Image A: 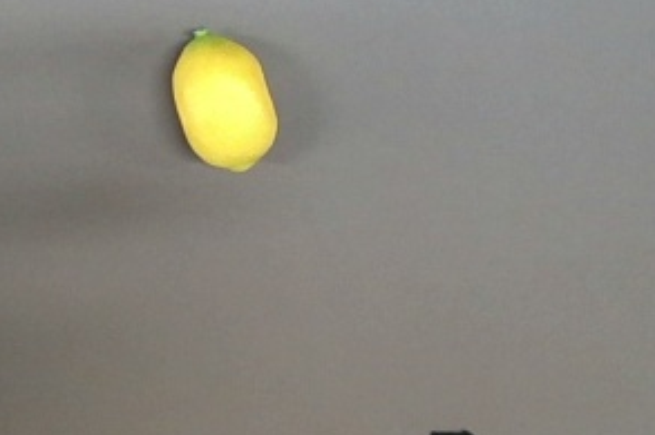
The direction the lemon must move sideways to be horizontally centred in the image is right.
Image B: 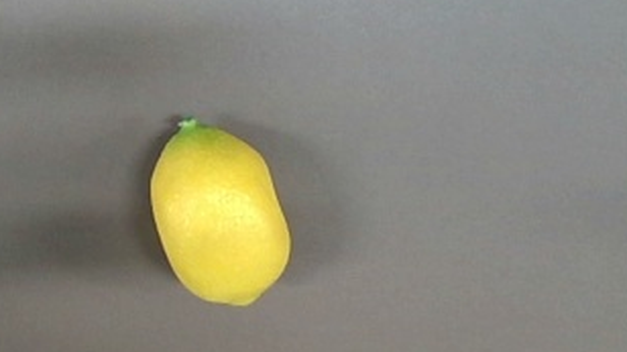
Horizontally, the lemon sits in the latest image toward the left.
